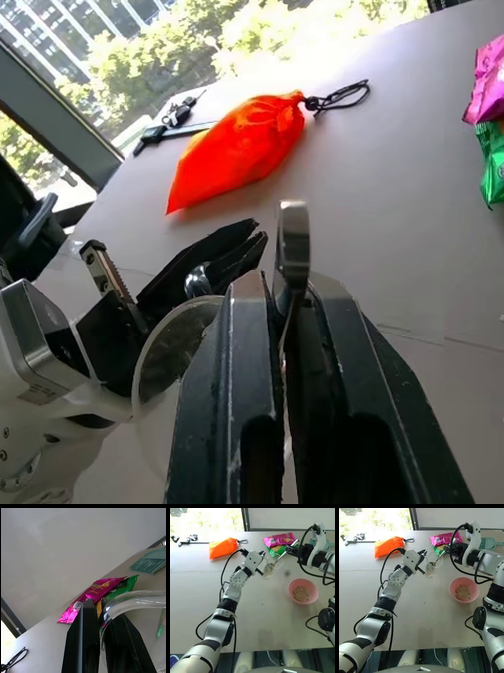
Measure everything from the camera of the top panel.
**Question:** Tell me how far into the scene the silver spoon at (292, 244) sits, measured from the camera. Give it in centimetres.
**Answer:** 6.6 cm.

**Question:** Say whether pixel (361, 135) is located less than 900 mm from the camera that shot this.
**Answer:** Yes.

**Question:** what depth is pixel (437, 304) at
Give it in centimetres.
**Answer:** 27.9 cm.

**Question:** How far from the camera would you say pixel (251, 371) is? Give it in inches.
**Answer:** 2.5 in.

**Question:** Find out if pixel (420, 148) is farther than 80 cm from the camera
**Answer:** No.

